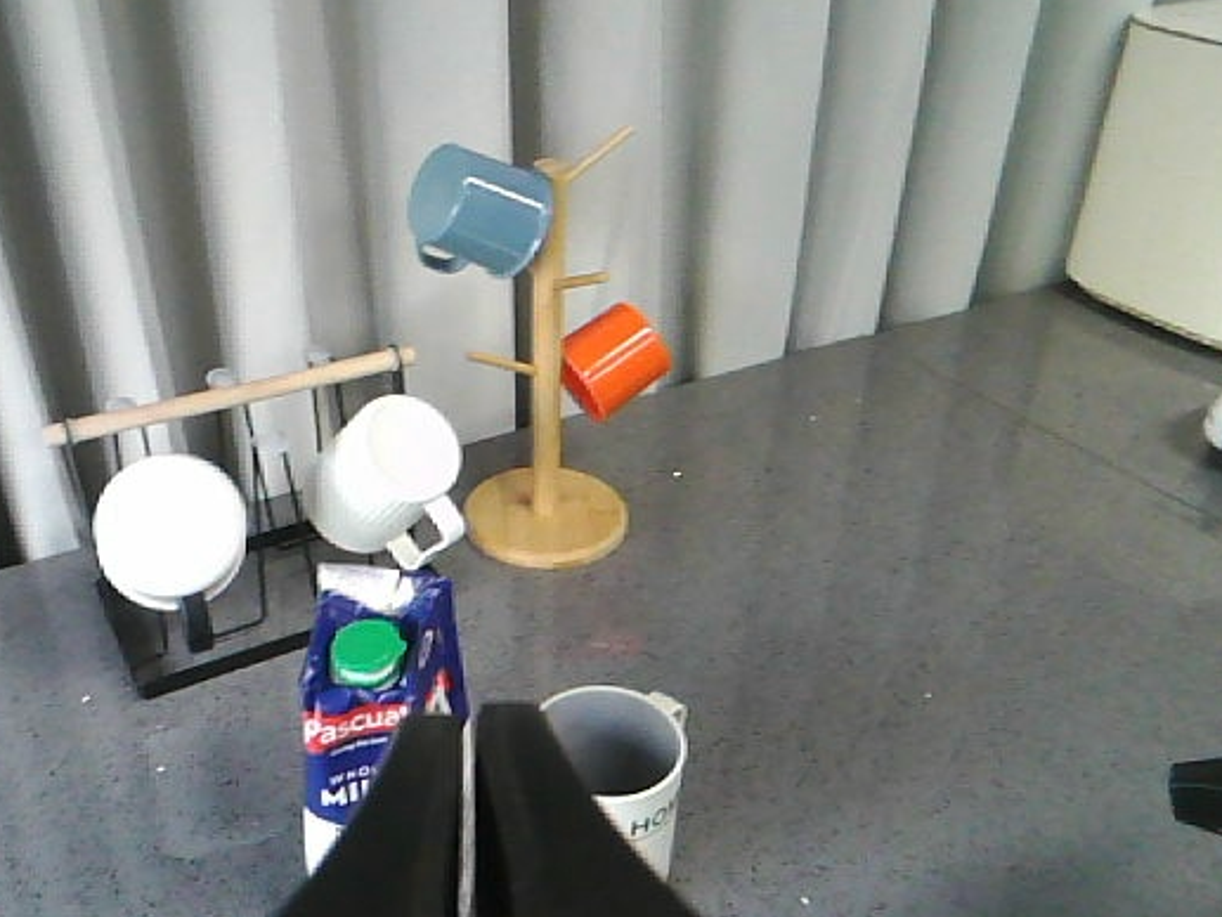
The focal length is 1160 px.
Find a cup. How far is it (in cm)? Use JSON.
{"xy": [478, 209], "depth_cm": 74.3}
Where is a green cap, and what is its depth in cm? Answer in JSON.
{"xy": [367, 648], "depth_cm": 51.6}
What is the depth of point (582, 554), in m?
0.874
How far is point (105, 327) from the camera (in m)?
0.830
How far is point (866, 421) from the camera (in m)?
1.021
